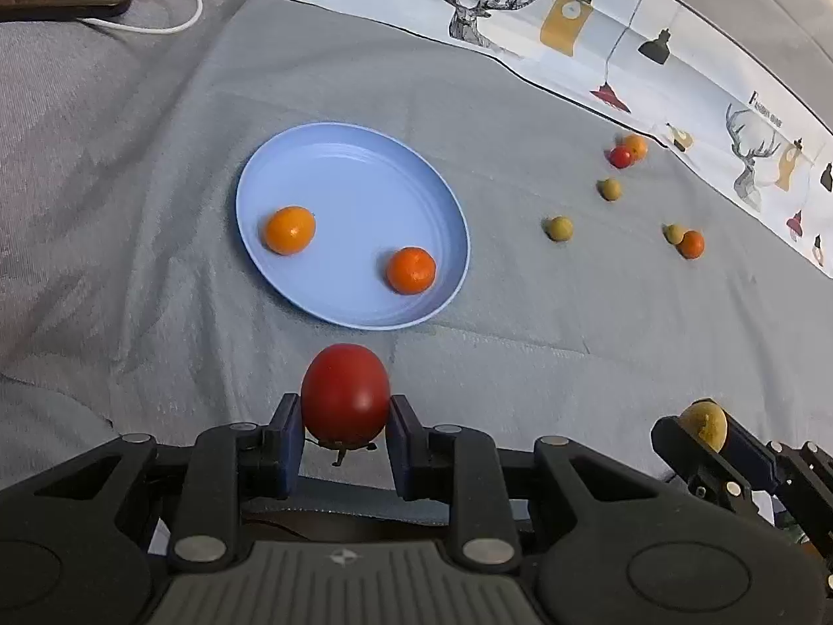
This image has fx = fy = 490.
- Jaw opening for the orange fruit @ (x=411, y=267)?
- about 3.8 cm
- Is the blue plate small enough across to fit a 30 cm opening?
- yes
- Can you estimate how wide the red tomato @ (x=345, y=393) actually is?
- about 2.5 cm
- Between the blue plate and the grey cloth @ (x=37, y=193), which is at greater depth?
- the blue plate
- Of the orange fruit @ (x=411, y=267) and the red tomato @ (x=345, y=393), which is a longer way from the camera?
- the orange fruit
